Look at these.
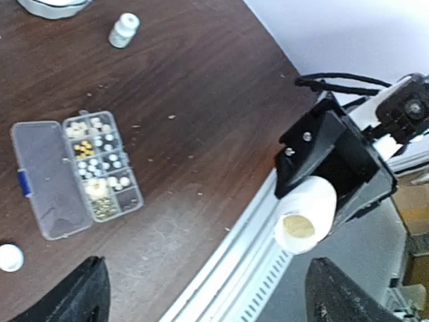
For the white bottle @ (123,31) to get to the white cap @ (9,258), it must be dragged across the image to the left.
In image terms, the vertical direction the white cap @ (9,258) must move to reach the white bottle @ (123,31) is up.
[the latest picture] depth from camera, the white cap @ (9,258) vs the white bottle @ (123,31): closer
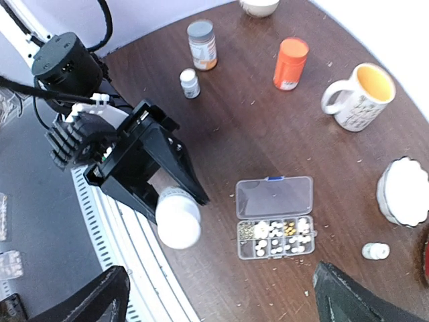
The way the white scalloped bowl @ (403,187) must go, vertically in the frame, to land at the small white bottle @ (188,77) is up.
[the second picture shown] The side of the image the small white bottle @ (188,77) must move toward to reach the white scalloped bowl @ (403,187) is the right.
